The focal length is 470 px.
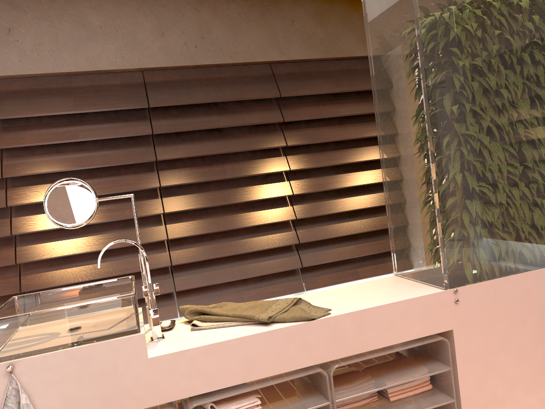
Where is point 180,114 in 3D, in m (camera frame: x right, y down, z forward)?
(-0.67, -0.66, 3.44)

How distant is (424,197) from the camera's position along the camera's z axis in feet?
5.84

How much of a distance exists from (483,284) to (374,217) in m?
2.12

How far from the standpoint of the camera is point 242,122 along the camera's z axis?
3.52 m

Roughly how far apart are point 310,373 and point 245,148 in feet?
7.18

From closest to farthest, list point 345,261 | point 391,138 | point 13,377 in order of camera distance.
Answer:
1. point 13,377
2. point 391,138
3. point 345,261

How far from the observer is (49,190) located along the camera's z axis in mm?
1683

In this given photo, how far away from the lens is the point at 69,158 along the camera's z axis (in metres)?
3.20

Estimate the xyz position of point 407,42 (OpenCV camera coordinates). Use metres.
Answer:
(0.50, -0.60, 1.75)

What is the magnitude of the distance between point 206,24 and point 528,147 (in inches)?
97.9

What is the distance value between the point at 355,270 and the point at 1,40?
9.95 ft

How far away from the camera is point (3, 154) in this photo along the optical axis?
313cm

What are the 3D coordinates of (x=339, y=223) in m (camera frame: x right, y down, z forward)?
(0.54, 0.16, 3.80)

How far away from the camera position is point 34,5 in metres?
3.16

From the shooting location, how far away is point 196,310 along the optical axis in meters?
1.73

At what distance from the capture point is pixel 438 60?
1.72 meters

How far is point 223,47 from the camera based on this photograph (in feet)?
11.6

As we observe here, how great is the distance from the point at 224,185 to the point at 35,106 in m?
1.38

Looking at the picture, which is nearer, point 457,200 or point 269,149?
point 457,200

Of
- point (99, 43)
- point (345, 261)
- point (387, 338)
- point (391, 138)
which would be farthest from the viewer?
point (345, 261)

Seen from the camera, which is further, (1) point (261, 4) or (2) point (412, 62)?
(1) point (261, 4)

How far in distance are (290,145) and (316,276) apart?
1051 millimetres

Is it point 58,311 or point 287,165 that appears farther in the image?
point 287,165
